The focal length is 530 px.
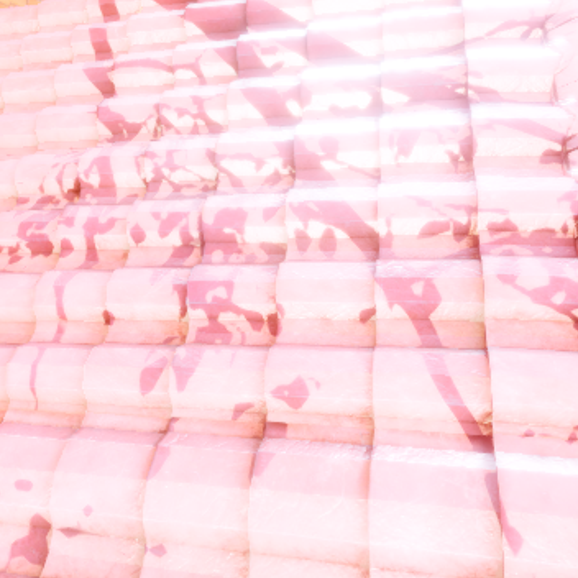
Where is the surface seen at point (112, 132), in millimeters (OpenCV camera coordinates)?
(-980, -850, 2909)

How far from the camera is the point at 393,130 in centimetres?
242

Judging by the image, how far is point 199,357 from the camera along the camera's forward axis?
2.01 meters

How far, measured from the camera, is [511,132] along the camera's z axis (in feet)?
7.60

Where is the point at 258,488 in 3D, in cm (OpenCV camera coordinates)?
(-10, 67, 169)

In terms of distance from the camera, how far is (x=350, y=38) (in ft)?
9.28

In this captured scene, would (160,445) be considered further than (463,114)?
No

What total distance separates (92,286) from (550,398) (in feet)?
6.05

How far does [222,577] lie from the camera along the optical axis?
1.66 metres

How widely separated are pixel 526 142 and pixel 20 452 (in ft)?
7.88

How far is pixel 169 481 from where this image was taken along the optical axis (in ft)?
5.76

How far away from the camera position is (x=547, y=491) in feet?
5.16

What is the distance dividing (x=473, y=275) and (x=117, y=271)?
1478 millimetres

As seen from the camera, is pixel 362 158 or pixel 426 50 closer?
pixel 362 158

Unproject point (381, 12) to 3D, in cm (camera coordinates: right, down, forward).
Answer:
(48, -147, 301)

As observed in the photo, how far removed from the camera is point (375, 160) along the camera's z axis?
2.44 meters

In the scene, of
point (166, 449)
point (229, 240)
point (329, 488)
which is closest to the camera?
point (329, 488)

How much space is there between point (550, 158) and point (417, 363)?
3.66 ft

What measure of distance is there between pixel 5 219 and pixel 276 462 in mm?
1915

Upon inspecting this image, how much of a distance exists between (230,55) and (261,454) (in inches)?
87.1

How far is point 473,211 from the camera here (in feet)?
7.09

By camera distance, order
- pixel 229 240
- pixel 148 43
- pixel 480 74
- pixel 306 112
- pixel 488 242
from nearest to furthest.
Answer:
pixel 488 242 < pixel 229 240 < pixel 480 74 < pixel 306 112 < pixel 148 43

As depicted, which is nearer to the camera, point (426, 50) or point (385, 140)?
point (385, 140)
